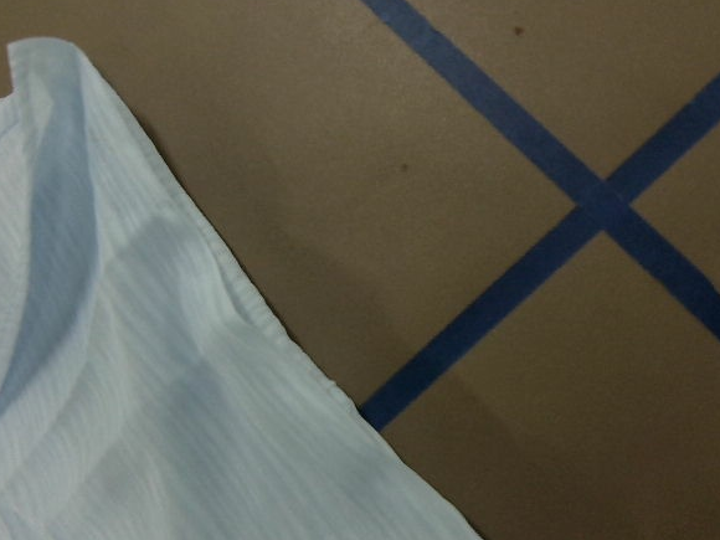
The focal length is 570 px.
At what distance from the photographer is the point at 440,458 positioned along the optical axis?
0.176 meters

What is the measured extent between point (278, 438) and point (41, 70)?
6.54 inches

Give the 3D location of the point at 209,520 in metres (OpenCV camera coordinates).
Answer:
(-0.051, 0.084, 0.194)

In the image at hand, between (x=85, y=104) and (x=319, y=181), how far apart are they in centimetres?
9.7

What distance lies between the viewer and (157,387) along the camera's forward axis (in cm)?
20.1

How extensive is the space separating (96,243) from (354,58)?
0.112 metres

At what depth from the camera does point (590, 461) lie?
0.535 ft

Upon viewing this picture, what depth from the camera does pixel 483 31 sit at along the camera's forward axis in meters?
0.182

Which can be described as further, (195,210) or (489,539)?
(195,210)

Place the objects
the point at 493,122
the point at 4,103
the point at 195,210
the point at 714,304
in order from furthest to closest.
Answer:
the point at 4,103 > the point at 195,210 > the point at 493,122 > the point at 714,304

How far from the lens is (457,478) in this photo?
0.174 m

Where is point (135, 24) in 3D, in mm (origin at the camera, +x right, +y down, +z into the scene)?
(-87, -96, 224)

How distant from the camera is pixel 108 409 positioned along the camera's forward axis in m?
0.207

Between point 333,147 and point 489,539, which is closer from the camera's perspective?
point 489,539

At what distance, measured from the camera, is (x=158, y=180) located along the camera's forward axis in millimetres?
203

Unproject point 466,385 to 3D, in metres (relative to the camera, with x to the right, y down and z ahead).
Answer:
(0.032, 0.035, 0.175)

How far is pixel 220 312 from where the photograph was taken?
0.611ft

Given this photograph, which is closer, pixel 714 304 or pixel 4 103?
pixel 714 304

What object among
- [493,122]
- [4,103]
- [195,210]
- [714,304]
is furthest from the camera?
[4,103]

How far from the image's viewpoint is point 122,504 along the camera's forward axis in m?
0.206

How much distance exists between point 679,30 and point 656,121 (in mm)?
27

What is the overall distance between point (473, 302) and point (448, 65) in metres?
0.077

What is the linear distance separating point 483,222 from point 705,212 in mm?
61
